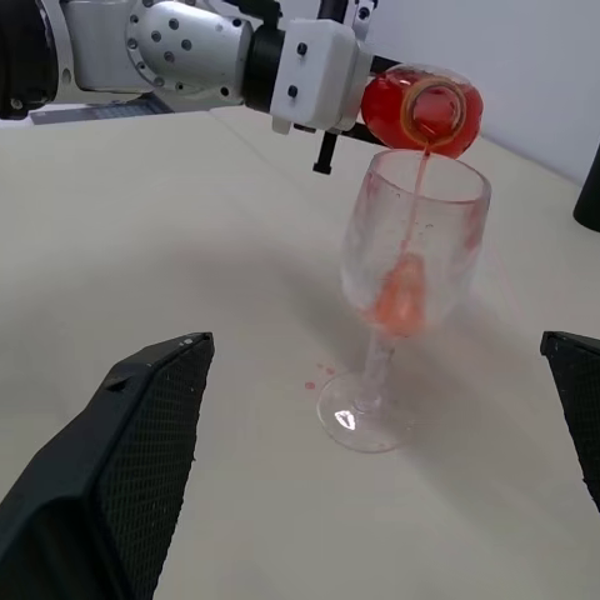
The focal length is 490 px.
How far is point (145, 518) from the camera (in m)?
0.069
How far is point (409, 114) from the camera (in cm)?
25.9
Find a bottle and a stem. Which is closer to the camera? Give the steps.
Bottle: at (426, 109), depth ≈ 25.8 cm
Stem: at (371, 399), depth ≈ 32.4 cm
Depths: 25.8 < 32.4
Answer: bottle
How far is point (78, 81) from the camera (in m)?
0.270
